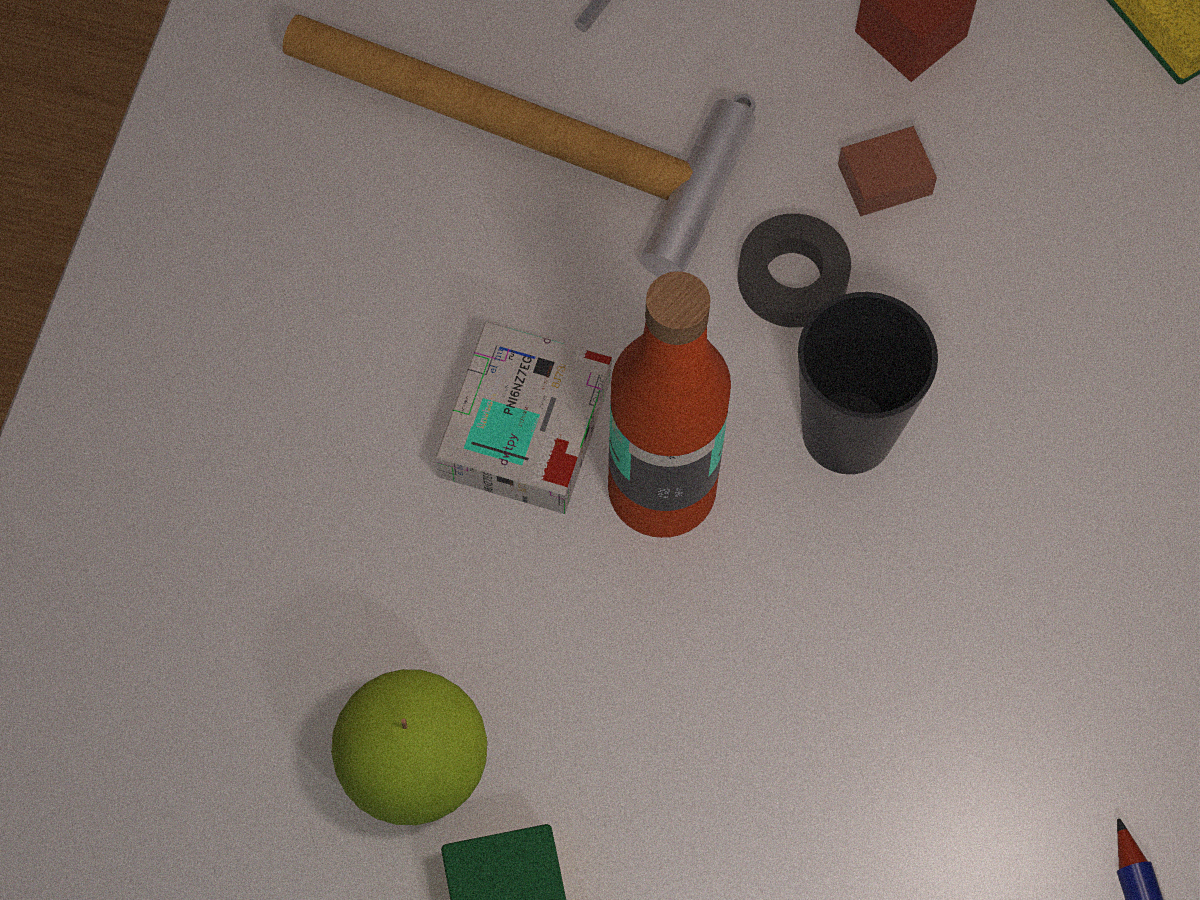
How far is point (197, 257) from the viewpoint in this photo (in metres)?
1.400

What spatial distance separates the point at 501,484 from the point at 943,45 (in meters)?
0.381

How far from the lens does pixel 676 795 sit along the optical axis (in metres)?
1.279

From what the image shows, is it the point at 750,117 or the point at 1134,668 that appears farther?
the point at 750,117

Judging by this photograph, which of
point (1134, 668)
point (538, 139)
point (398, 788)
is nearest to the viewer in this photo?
point (398, 788)

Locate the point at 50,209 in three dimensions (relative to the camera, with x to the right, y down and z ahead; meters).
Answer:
(-0.544, -0.238, 2.417)

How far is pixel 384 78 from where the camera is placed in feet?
4.670

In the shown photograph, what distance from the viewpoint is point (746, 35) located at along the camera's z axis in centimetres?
146.1

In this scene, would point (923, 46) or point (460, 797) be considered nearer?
point (460, 797)

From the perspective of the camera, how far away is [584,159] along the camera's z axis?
4.613 feet

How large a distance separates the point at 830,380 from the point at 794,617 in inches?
5.30

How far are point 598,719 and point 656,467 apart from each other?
14.6cm

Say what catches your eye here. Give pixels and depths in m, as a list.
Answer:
- cup [862, 375]: 1.348 m
- bottle [668, 413]: 1.195 m

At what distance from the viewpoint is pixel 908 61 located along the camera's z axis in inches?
56.48

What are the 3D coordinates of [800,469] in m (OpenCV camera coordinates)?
(0.111, 0.011, 1.352)

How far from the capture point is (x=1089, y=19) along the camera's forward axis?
4.816ft

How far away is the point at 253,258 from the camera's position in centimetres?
140.0

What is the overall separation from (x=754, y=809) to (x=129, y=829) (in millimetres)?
326
